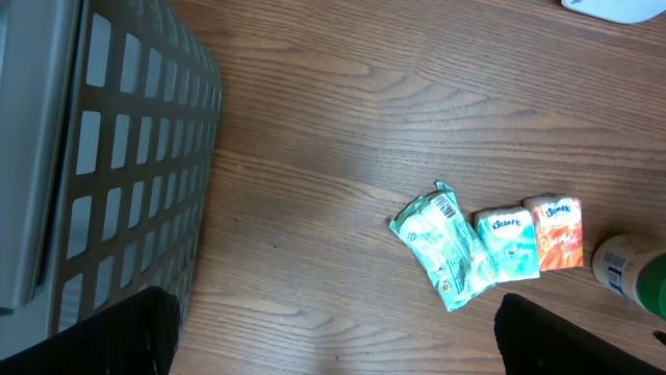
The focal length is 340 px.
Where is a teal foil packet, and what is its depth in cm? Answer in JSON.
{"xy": [431, 227], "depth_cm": 35.7}
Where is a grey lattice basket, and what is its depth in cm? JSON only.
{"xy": [144, 93], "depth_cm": 17.2}
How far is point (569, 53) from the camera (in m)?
0.354
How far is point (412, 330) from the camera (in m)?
0.399
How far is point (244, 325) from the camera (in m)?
0.401
